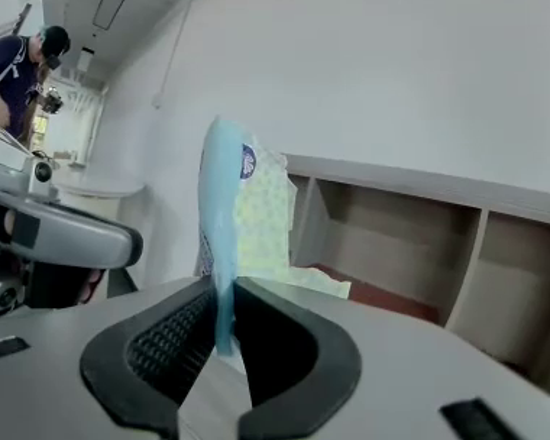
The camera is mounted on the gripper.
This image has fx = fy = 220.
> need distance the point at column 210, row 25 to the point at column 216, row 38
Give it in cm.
~18.1 cm.
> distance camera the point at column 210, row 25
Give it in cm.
~91.0 cm.
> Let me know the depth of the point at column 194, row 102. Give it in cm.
~94.2 cm.
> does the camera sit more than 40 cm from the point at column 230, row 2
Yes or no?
Yes.
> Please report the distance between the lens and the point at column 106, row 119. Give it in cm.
~224.3 cm.
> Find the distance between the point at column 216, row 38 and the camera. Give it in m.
~0.870 m.
